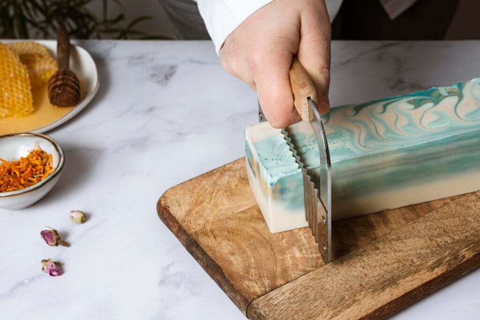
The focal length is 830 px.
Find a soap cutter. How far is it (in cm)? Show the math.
Pixel: (313, 182)
Opposite edges: (295, 57), (326, 263)
Size in the image = √((326 - 295)² + (263 - 57)²) = 208 px
Physical size ≈ 14.5 cm
Depth = focal length · physical size / size in the image = 830 · 14.5 / 208 = 57.9 cm
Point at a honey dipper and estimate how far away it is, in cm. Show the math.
Pixel: (63, 75)
Opposite edges: (62, 25), (64, 105)
Size in the image = √((64 - 62)² + (105 - 25)²) = 80 px
Physical size ≈ 7.6 cm
Depth = focal length · physical size / size in the image = 830 · 7.6 / 80 = 78.8 cm
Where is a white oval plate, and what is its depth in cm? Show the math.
Pixel: (79, 68)
Opposite edges: (67, 120), (77, 45)
Size in the image = √((77 - 67)² + (120 - 45)²) = 76 px
Physical size ≈ 7.7 cm
Depth = focal length · physical size / size in the image = 830 · 7.7 / 76 = 84.1 cm
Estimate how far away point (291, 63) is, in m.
0.596
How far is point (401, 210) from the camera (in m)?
0.652
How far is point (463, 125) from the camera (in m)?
0.637
